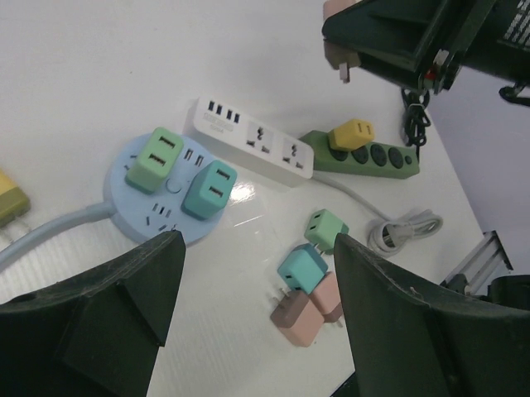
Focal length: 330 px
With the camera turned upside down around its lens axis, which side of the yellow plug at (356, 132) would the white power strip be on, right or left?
right
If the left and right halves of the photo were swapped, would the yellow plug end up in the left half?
yes
